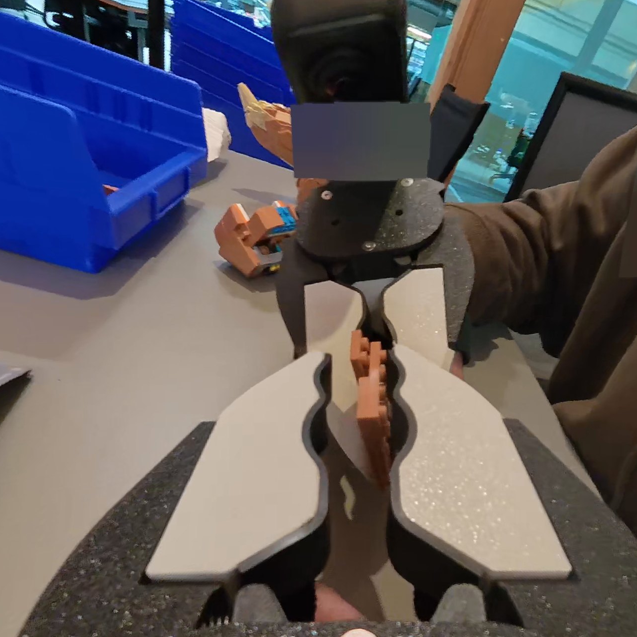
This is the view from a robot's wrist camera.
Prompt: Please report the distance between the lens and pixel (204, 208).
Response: 456mm.

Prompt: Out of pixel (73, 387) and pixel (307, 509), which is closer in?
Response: Pixel (307, 509).

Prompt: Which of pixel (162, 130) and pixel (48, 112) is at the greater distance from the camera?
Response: Pixel (162, 130).

